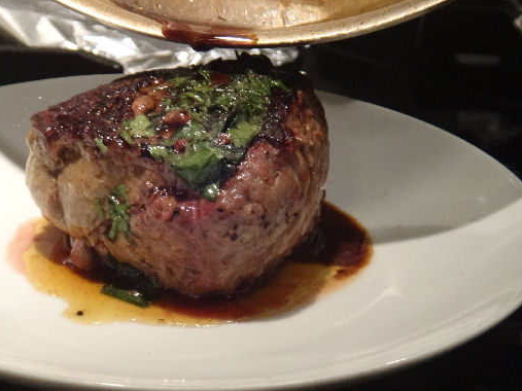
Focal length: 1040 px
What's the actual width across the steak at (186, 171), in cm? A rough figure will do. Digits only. 9
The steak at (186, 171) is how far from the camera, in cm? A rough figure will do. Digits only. 30
